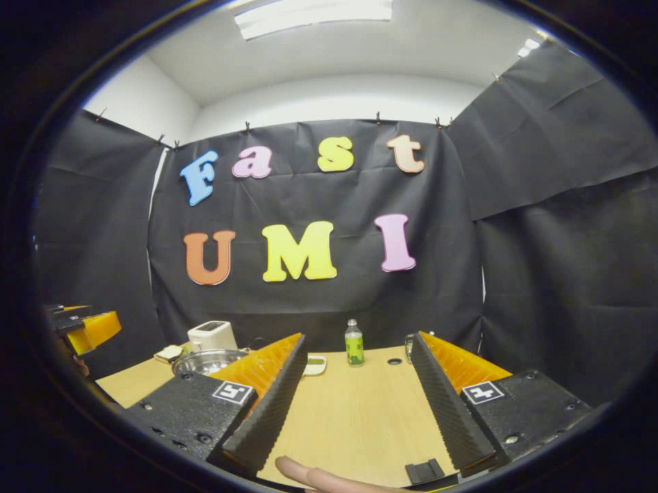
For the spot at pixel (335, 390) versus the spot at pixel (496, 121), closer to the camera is the spot at pixel (335, 390).
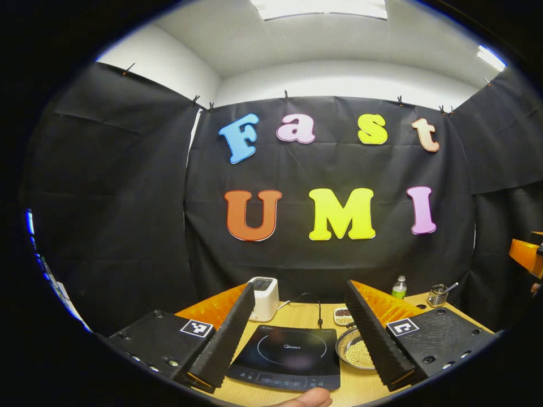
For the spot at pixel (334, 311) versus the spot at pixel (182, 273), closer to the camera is the spot at pixel (334, 311).
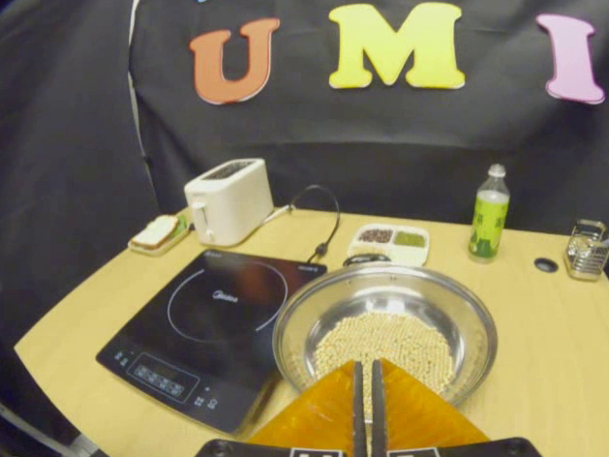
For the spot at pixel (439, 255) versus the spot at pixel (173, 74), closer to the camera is the spot at pixel (439, 255).
